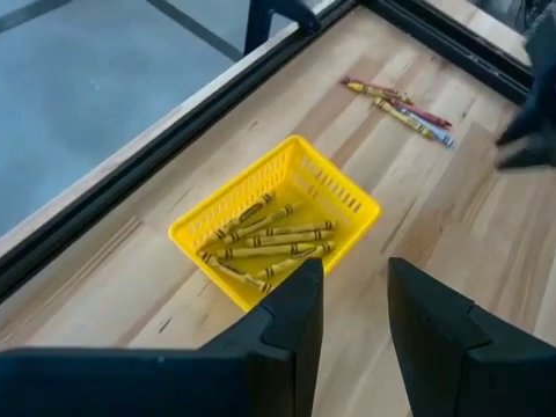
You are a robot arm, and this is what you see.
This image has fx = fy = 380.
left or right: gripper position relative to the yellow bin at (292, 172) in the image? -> right
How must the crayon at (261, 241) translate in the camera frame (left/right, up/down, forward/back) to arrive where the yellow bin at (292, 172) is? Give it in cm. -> 2.6 right, then 6.8 up, then 3.5 forward
